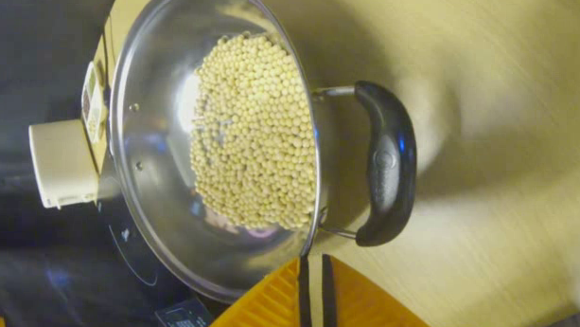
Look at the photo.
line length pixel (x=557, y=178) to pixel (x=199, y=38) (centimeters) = 29.8
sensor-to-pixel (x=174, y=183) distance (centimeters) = 30.4
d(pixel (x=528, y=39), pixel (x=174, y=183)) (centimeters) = 33.2
